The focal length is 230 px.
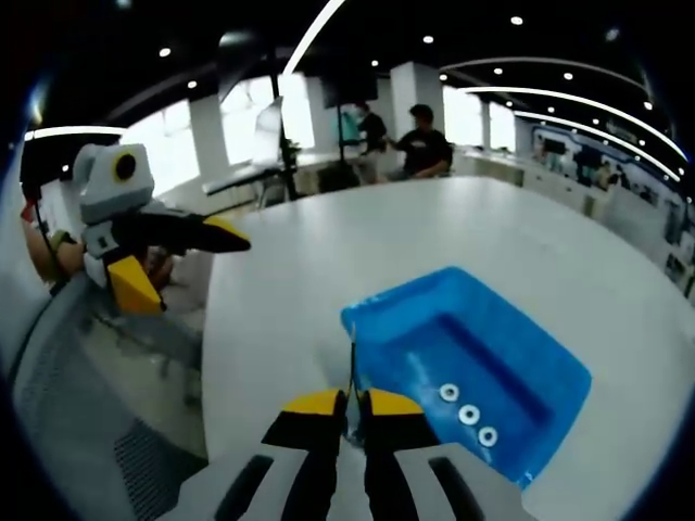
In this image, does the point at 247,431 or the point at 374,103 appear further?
the point at 374,103

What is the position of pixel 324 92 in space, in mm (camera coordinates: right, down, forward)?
(-224, -1557, 1487)

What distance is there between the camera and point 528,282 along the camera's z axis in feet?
0.842

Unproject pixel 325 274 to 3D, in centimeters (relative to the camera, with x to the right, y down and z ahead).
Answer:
(-3.5, -0.3, 31.5)

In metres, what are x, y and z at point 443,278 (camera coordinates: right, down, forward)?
(0.087, 0.002, 0.204)

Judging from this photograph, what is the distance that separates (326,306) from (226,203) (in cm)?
416.6

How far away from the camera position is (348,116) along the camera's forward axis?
1.528m

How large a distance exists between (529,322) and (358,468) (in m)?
0.163

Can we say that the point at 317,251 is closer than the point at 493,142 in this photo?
Yes

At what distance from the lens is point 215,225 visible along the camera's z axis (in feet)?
0.543

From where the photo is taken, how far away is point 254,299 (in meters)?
0.281

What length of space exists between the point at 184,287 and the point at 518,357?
950 millimetres

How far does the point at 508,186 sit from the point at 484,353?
0.972 metres

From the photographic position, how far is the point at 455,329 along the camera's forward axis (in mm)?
205

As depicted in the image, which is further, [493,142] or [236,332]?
[493,142]

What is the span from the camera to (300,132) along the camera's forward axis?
132.82 inches

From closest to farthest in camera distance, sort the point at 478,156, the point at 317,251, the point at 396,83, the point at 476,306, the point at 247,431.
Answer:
the point at 247,431, the point at 476,306, the point at 317,251, the point at 478,156, the point at 396,83

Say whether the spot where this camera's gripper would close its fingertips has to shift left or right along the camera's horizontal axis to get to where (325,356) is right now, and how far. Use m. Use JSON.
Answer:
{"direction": "left", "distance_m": 0.027}

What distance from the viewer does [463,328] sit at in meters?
0.202

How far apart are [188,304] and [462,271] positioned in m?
0.855

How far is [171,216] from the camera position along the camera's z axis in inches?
6.08

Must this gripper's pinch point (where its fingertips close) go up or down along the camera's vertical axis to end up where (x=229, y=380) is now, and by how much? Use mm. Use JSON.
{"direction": "down", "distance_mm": 35}

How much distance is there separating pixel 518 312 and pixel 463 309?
6.2 cm

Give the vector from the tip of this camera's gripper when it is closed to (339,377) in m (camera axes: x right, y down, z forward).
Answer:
(-0.014, 0.023, 0.056)

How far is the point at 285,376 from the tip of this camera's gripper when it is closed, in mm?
89

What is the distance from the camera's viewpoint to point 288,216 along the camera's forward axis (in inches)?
21.77

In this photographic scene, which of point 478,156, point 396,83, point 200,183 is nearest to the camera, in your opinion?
point 478,156
